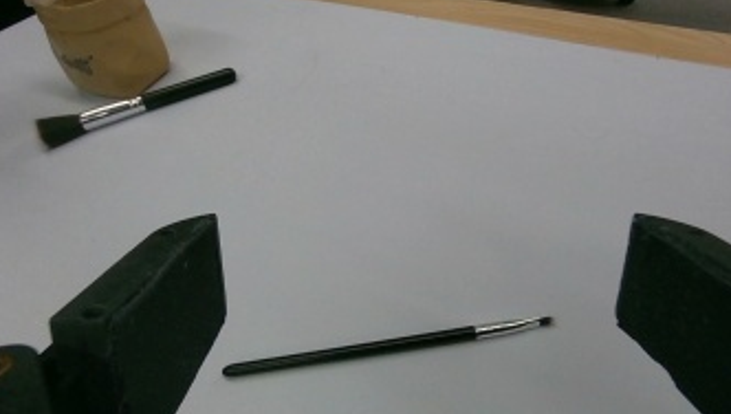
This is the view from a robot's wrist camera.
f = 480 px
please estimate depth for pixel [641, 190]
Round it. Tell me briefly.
Roughly 26 cm.

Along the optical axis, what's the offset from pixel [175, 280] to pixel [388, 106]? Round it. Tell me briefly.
About 26 cm further away.

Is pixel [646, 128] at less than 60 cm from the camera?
Yes

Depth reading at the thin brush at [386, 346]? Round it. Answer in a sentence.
I'd say 21 cm.

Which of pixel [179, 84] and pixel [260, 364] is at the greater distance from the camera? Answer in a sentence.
It would be pixel [179, 84].

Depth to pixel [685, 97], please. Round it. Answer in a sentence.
I'd say 31 cm.

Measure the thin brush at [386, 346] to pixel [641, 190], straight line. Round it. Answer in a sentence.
That's roughly 17 cm.

